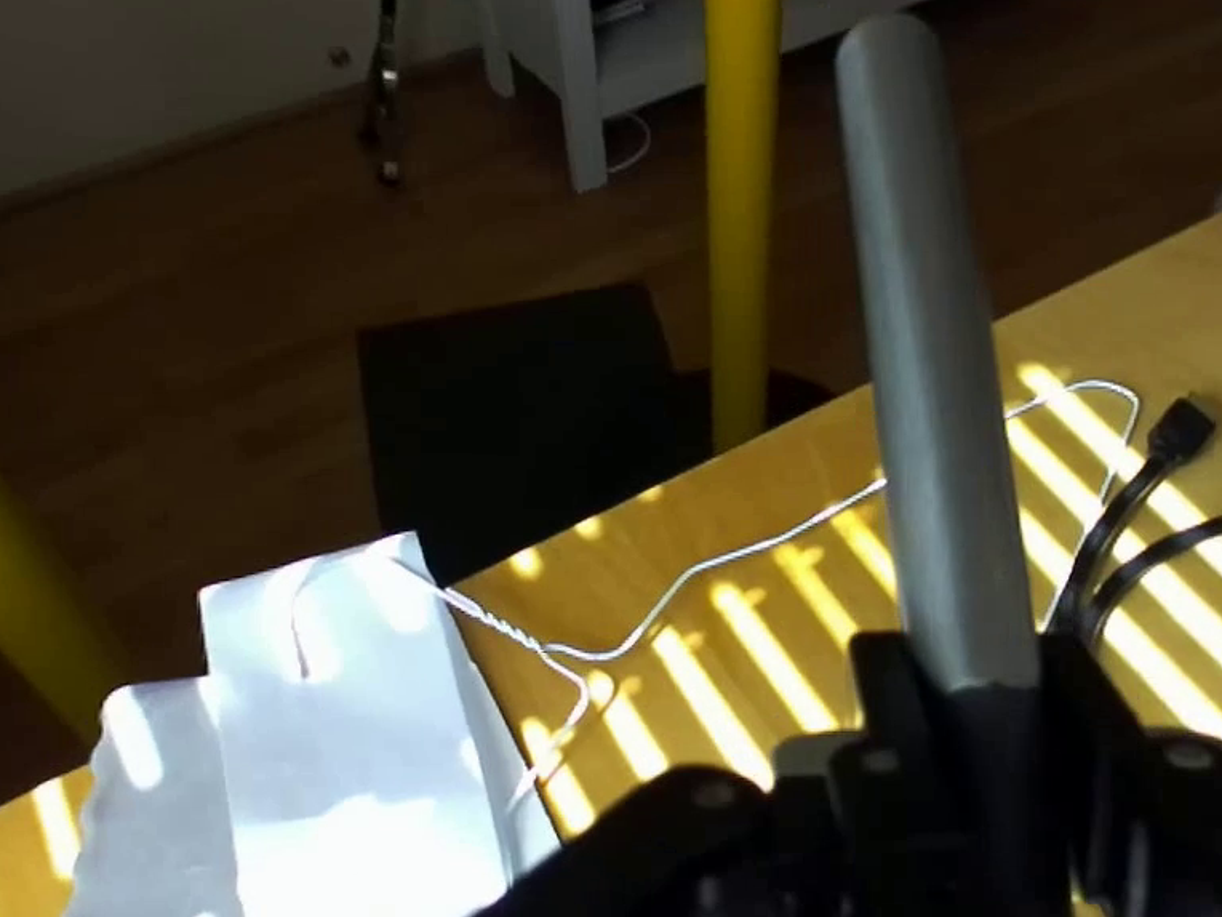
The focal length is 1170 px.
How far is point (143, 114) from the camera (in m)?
1.771
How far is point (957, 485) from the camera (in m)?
0.156
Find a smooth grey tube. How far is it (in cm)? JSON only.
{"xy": [963, 584], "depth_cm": 15.3}
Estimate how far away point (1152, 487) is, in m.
0.459
